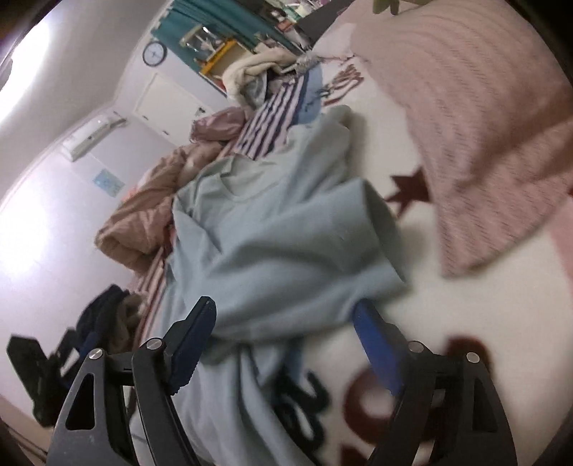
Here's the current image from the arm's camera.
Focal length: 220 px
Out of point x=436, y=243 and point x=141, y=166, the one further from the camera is point x=141, y=166.
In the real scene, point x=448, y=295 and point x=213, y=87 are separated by 131.0 in, point to point.
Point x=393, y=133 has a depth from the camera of 6.8 in.
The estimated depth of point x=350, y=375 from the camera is 3.9 in.
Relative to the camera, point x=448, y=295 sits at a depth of 3.2 in.
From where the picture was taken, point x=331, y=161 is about 7.1 in away.
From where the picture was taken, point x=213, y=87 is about 93.7 in away.
